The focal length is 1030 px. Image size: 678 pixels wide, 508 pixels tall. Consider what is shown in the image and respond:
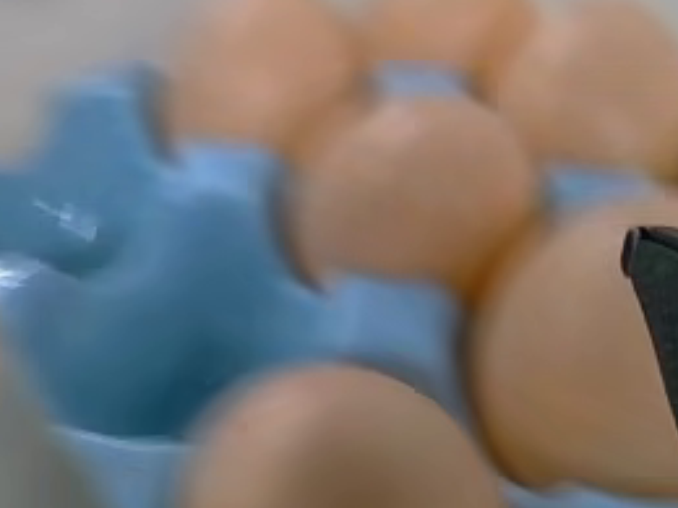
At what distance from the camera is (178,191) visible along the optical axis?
0.603 ft

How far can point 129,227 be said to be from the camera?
0.648 feet

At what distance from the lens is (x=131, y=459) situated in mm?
137

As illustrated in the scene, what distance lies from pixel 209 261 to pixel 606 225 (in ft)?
0.21

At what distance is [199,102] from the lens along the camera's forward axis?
19.7 cm

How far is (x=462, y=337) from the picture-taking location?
0.17 m

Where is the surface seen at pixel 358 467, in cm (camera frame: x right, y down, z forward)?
(0.2, 2.5, 12.4)

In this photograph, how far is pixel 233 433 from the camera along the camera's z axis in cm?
13.1

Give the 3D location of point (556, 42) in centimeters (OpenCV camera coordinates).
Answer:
(4.2, -4.2, 20.4)

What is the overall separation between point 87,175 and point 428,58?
0.08m

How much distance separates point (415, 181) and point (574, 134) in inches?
1.56

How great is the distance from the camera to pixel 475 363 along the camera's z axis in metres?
0.17

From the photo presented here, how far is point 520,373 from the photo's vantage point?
159 mm

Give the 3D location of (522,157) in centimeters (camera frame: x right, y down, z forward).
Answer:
(3.2, -1.7, 18.2)

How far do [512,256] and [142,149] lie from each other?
74mm

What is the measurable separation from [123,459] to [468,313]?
0.212 ft

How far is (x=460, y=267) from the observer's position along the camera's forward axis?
17.2 centimetres

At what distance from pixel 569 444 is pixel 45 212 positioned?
0.11 metres
